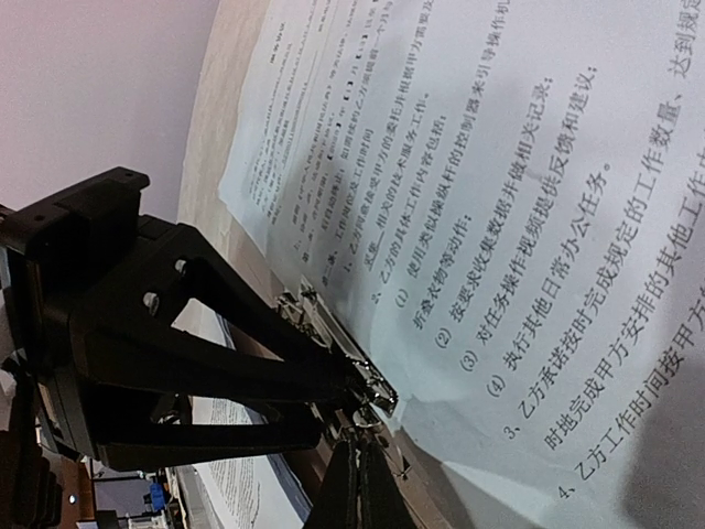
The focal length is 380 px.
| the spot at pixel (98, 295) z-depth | 8 centimetres |
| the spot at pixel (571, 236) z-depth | 6 centimetres |
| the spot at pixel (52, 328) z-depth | 7 centimetres |
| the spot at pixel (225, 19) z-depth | 33 centimetres |
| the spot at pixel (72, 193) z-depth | 10 centimetres |
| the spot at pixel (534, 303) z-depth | 7 centimetres |
